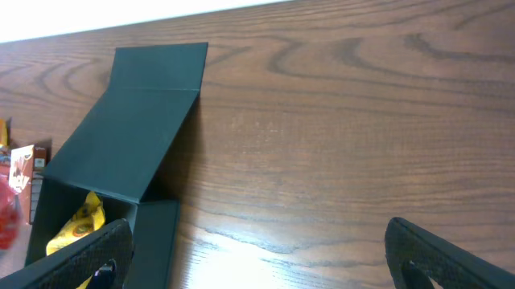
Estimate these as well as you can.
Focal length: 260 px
Answer: to be horizontally centred in the photo, the black box seen at column 106, row 161 moves right.
Horizontally, the gripper falls on this side of the snack bag seen at column 86, row 221 in the photo: right
The answer for where the black box seen at column 106, row 161 is vertically in the image relative to the snack bag seen at column 86, row 221 is up.
